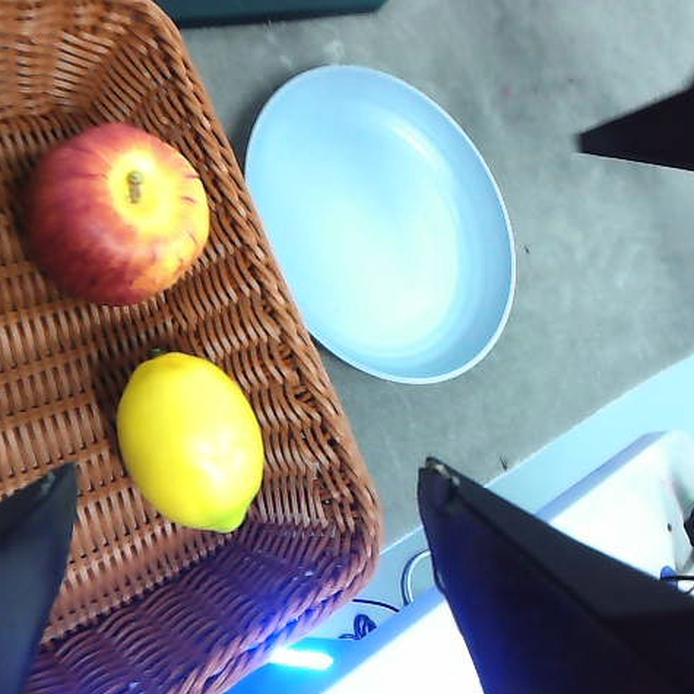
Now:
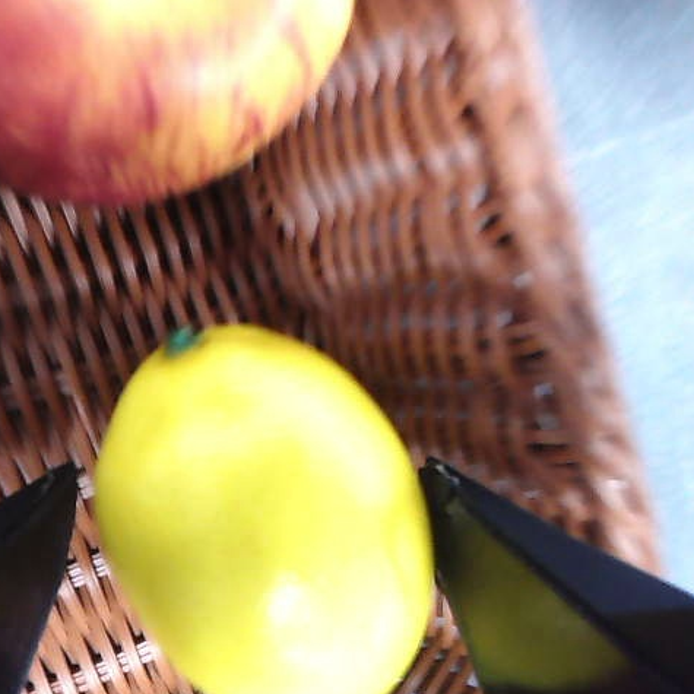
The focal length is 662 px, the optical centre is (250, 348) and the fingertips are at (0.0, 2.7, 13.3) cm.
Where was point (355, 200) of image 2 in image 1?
[213, 309]
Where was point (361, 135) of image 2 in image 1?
[213, 281]
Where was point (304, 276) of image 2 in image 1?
[193, 346]
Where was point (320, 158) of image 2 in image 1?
[196, 293]
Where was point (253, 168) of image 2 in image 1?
[165, 302]
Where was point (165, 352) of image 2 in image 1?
[149, 357]
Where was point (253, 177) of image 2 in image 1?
[166, 305]
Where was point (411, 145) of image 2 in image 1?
[231, 282]
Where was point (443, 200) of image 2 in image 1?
[248, 301]
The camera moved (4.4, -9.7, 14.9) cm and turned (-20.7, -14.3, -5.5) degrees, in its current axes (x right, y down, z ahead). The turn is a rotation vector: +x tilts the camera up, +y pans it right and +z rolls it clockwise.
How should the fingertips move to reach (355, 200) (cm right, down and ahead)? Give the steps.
In image 1: (213, 309)
Lens distortion: small
Corrected for the turn = (213, 309) rotated by (20.7, 14.3, 5.5) degrees = (403, 53)
Shift in y = 53 - 200 = -147 px
Pixels from centre = 53 - 348 = -295 px
Depth = (focal length * move down - pixels from centre * move ahead) / shift = (662 * (-9.7) - (-295) * 14.9) / (-147) = (-6421.4 - (-4395.5)) / (-147) = -2025.9 / (-147) = 13.8 cm
Right of the camera = (x - centre x) * depth / focal length = (355 - 250) * 13.8 / 662 = 2.2 cm
Down from the camera = (y - centre y) * depth / focal length = (200 - 348) * 13.8 / 662 = -3.1 cm
Offset = (right, down, depth) - fingertips = (2.2, -3.1, 13.8) - (0.0, 2.7, 13.3) = (2.2, -5.8, 0.5) cm
Between the fingers? no
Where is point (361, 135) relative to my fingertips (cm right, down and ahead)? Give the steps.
In image 1: (213, 281)
Lens distortion: small
Corrected for the turn = (213, 281) rotated by (20.7, 14.3, 5.5) degrees = (407, 18)
Shift in y = 18 - 135 = -117 px
Pixels from centre = 18 - 348 = -330 px
Depth = (focal length * move down - pixels from centre * move ahead) / shift = (662 * (-9.7) - (-330) * 14.9) / (-117) = (-6421.4 - (-4917)) / (-117) = -1504.4 / (-117) = 12.9 cm
Right of the camera = (x - centre x) * depth / focal length = (361 - 250) * 12.9 / 662 = 2.2 cm
Down from the camera = (y - centre y) * depth / focal length = (135 - 348) * 12.9 / 662 = -4.2 cm
Offset = (right, down, depth) - fingertips = (2.2, -4.2, 12.9) - (0.0, 2.7, 13.3) = (2.2, -6.9, -0.4) cm
Between the fingers? no
